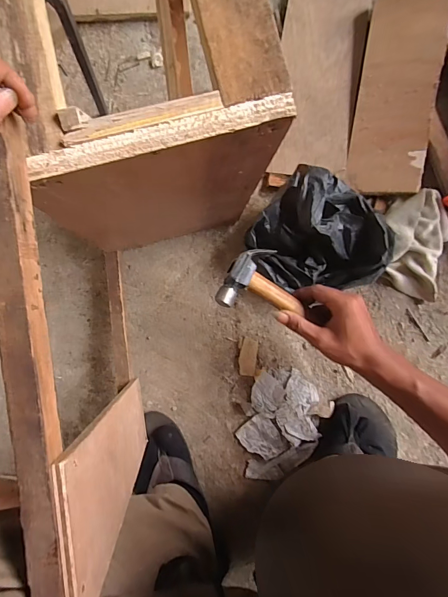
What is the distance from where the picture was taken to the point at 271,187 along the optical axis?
22.61 inches

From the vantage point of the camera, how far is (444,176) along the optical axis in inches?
21.67

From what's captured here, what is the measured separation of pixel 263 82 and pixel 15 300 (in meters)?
0.232

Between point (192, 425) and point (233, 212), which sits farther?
point (192, 425)

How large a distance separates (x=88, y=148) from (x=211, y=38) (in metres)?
0.122

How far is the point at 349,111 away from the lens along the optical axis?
1.859 feet

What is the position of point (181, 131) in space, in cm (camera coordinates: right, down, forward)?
(-3.3, -12.3, 25.2)

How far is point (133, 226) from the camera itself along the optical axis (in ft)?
1.477

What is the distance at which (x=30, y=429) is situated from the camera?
8.31 inches

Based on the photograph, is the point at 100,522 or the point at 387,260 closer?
the point at 100,522

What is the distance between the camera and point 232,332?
578mm

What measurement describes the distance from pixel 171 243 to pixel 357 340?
32.3cm

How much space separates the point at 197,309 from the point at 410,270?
1.081 ft

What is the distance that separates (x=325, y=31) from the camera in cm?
57.5

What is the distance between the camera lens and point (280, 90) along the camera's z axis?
0.848ft

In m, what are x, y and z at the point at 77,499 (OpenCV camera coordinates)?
(-0.101, 0.136, 0.231)

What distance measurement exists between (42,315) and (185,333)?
359mm

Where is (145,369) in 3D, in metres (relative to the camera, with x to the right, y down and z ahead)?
(-0.137, 0.120, 0.583)

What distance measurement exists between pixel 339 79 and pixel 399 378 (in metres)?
0.464

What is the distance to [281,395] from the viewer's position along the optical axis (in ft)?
1.842

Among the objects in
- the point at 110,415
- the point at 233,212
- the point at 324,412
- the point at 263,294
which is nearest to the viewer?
the point at 110,415

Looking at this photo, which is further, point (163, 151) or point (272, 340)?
point (272, 340)

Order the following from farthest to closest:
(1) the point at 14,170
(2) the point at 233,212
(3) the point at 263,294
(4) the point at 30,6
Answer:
(2) the point at 233,212, (3) the point at 263,294, (4) the point at 30,6, (1) the point at 14,170
